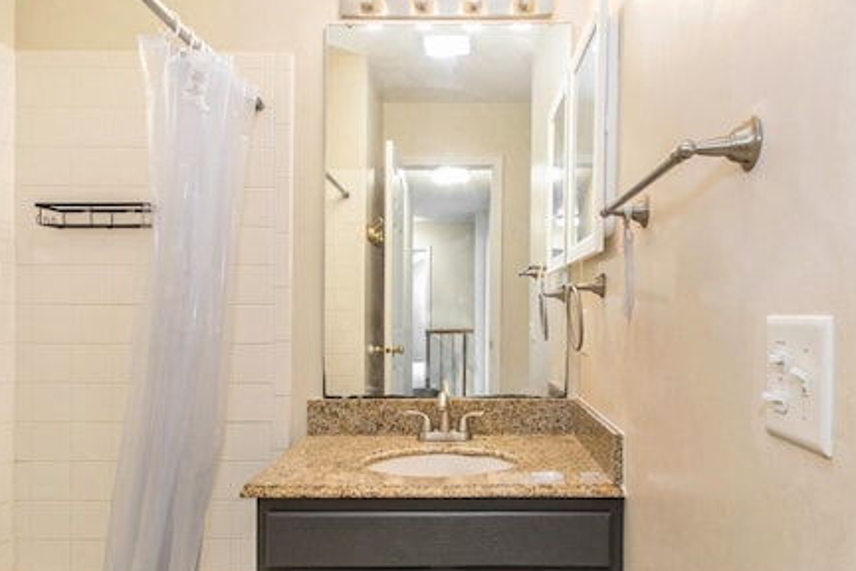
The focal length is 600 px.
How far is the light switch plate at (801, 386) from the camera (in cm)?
58.1
